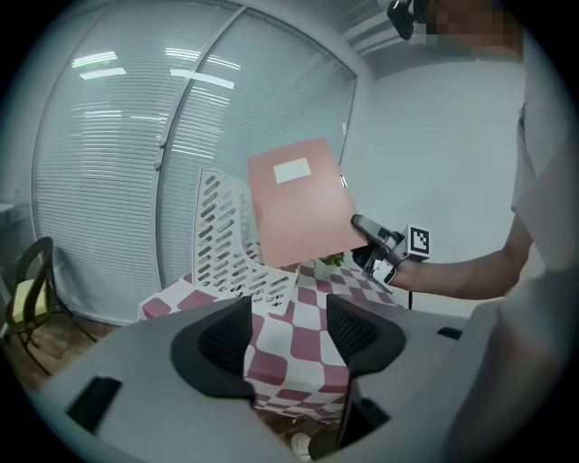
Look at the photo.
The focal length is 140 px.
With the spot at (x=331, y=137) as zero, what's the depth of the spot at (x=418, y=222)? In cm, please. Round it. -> -18 cm
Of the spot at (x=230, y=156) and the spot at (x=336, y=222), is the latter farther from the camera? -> no
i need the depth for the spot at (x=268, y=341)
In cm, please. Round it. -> 23 cm
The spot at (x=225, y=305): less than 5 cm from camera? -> no
